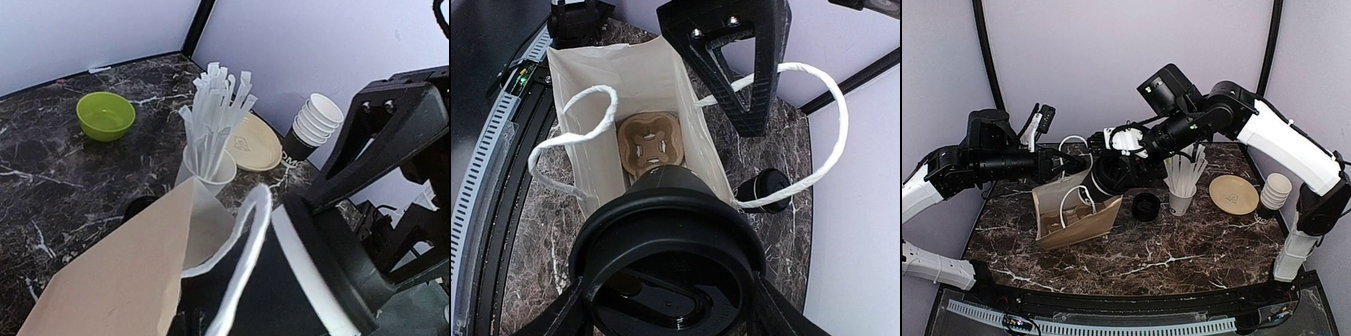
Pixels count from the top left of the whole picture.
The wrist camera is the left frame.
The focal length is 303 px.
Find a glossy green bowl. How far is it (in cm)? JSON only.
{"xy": [105, 116], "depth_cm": 58.9}
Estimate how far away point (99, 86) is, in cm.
67.1
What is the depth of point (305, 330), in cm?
11.0
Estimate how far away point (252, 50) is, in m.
0.820
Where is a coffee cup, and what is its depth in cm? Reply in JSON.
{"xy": [264, 314], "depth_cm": 11.8}
